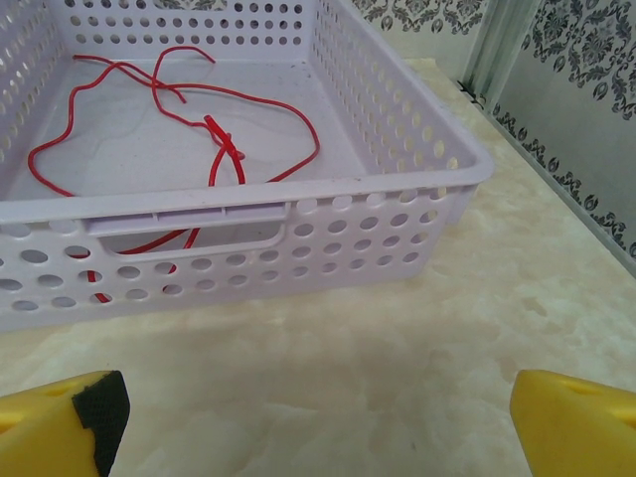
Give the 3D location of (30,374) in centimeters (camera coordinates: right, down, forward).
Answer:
(-12.4, 5.7, 16.7)

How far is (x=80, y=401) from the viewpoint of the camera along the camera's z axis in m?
0.078

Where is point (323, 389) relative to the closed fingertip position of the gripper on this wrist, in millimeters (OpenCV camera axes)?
(2, 30, 81)

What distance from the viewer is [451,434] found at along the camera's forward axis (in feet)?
0.543

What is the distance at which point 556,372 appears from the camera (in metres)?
0.191

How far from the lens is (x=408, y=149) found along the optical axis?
0.227 m

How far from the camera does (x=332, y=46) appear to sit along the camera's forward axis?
0.348 m

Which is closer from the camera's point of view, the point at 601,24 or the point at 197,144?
the point at 197,144

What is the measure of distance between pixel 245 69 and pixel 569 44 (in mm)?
314

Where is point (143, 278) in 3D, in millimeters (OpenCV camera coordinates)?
(-75, 15, 166)

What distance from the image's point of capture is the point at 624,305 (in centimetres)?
22.5

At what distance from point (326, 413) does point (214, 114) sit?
0.847 feet

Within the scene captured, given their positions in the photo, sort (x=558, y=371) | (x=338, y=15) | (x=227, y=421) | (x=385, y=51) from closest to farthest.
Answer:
(x=227, y=421) < (x=558, y=371) < (x=385, y=51) < (x=338, y=15)

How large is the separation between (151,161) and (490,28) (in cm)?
39.9

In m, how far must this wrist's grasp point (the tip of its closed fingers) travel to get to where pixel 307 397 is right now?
0.085

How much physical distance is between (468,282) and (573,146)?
0.239 metres

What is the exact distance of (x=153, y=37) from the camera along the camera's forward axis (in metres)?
0.376

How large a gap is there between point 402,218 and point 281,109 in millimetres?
213

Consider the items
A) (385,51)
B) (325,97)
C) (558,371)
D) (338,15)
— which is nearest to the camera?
(558,371)

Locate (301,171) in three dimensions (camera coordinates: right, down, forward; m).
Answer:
(-0.012, -0.052, 0.283)

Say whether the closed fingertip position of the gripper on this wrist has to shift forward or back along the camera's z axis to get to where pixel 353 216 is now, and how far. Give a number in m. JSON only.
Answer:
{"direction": "forward", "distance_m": 0.070}

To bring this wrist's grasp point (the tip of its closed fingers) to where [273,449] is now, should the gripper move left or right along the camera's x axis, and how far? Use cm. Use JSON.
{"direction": "left", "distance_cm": 1.8}

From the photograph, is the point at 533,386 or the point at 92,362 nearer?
the point at 533,386

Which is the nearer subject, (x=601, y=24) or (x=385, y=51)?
(x=385, y=51)

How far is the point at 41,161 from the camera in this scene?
264 millimetres

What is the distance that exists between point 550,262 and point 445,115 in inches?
4.85

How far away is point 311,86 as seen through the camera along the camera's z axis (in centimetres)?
38.4
